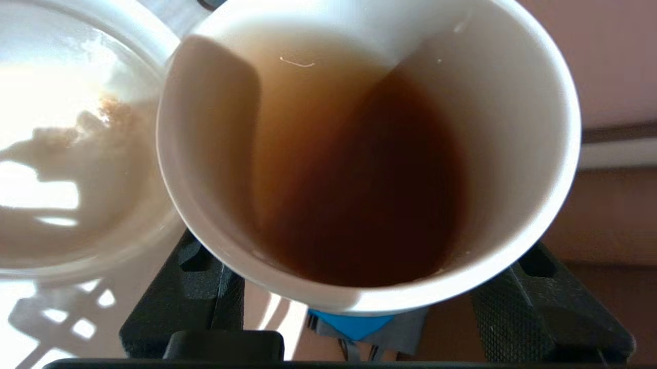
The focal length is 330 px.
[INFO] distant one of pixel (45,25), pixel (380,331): pixel (380,331)
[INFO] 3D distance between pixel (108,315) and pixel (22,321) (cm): 3.3
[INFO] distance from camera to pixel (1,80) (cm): 15.9
